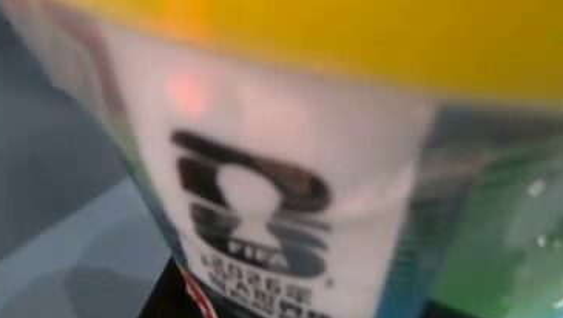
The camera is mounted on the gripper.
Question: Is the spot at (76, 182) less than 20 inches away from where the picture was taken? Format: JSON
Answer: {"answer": true}

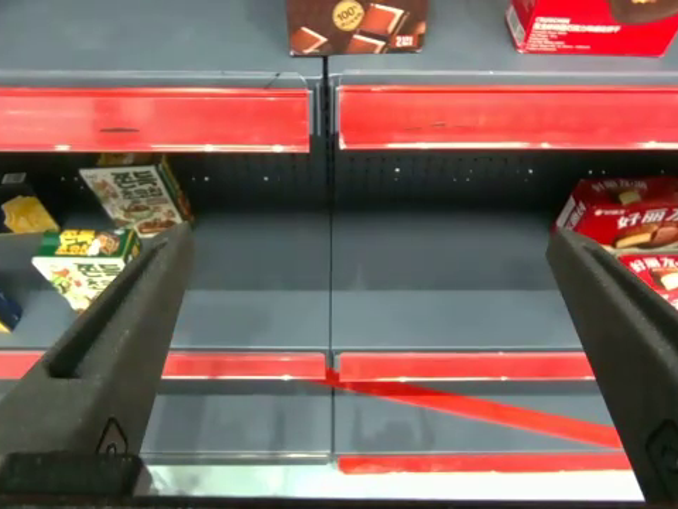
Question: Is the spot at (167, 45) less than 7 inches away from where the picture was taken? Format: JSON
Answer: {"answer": false}

